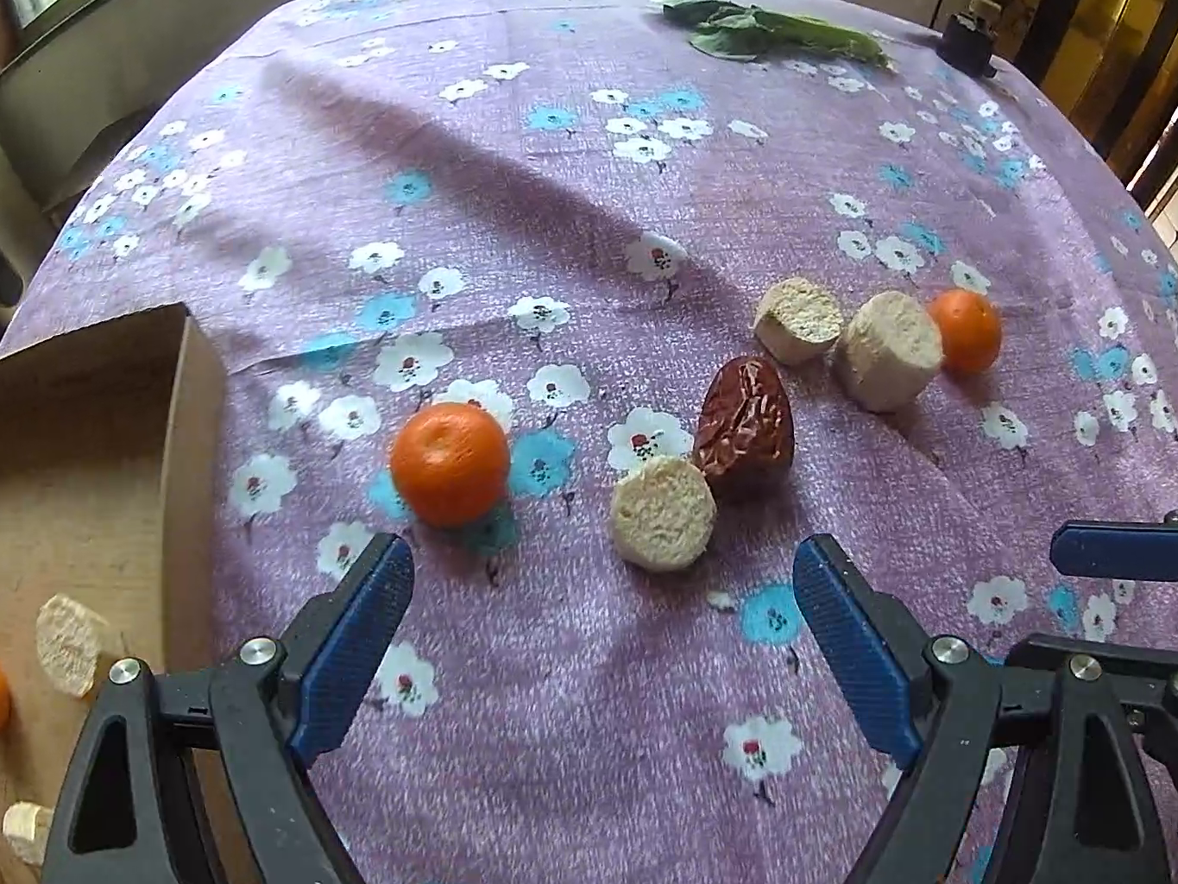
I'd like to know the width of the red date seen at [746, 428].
Close to 2.8 cm.
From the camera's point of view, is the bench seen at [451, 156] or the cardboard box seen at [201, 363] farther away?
I think the bench.
